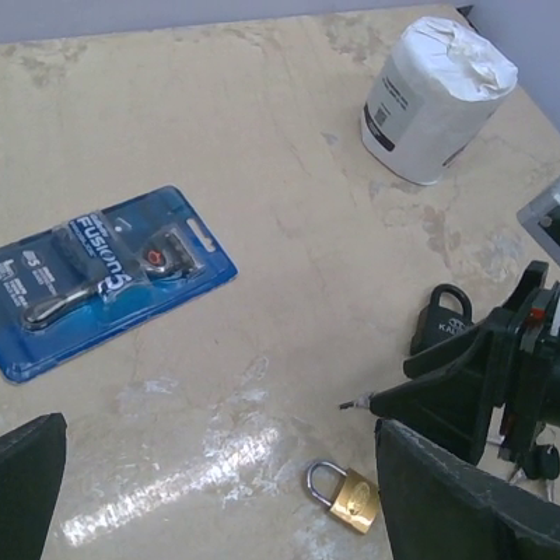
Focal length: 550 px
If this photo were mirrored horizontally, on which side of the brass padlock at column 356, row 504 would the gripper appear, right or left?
right
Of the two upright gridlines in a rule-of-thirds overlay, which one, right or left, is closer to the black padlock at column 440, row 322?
right
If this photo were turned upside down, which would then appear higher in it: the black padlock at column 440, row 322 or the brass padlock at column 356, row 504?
the brass padlock
